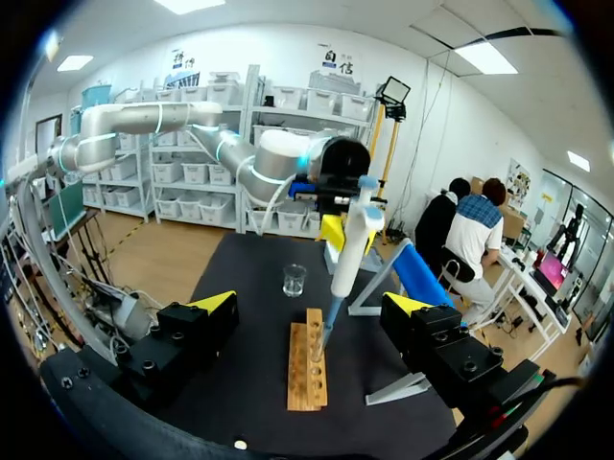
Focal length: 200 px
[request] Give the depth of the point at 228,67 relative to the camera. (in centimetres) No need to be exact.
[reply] Around 173 centimetres.
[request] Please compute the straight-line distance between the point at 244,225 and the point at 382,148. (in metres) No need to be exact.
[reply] Straight line: 1.86 metres.
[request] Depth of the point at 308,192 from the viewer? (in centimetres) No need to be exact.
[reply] Looks like 28 centimetres.
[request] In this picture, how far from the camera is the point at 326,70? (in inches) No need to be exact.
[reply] The point at 326,70 sits about 72 inches away.
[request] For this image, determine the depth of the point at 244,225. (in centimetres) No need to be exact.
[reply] About 214 centimetres.
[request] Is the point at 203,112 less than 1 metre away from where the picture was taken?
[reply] Yep.
